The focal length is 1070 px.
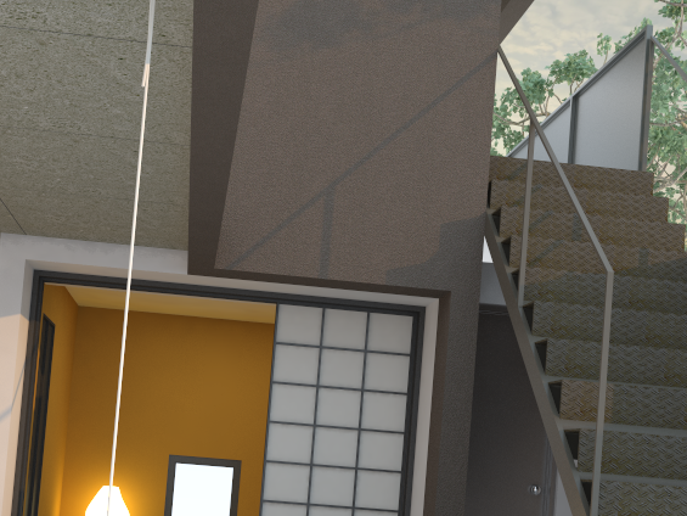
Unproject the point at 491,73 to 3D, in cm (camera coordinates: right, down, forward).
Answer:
(89, -109, 677)

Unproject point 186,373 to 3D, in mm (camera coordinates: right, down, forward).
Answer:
(-1416, 1030, 9600)

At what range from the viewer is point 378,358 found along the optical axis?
7.15 m

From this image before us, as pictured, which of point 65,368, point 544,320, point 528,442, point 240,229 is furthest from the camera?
point 65,368

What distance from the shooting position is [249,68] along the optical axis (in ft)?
21.5

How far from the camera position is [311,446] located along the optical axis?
22.9 feet

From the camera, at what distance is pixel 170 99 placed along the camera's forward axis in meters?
3.87

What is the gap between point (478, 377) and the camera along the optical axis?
22.5ft

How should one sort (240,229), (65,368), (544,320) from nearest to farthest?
(544,320), (240,229), (65,368)

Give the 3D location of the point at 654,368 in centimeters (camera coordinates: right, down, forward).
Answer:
(151, 54, 532)

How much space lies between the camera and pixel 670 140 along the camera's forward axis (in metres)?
12.1

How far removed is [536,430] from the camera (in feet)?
22.5

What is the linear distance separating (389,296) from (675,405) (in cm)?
223

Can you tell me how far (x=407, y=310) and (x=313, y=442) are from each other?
107 cm

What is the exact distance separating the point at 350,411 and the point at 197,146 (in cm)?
350

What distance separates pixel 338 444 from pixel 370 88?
7.41 ft

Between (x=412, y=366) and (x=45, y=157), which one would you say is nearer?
(x=45, y=157)

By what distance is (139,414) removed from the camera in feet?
31.1

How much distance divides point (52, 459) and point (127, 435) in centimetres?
105

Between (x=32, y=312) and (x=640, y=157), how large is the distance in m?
4.08

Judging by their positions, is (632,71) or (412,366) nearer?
(412,366)

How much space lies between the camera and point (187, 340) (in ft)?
31.7

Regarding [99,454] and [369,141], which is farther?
[99,454]
